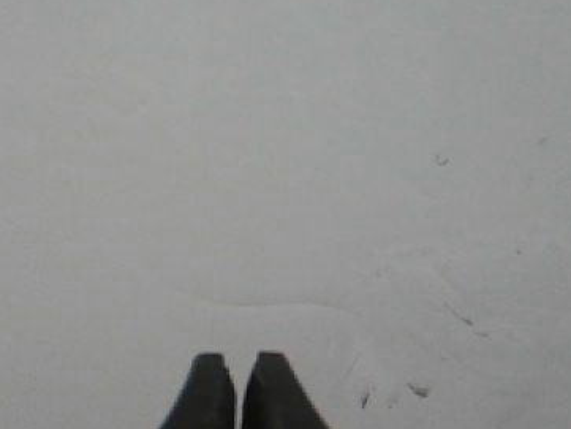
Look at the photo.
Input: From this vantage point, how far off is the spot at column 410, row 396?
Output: 0.245 meters
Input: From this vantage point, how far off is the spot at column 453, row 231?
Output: 0.248 meters
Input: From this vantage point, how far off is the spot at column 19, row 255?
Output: 0.243 meters
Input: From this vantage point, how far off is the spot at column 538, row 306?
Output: 0.247 meters
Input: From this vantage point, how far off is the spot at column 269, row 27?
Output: 0.251 meters
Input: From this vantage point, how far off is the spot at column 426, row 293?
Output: 0.248 meters
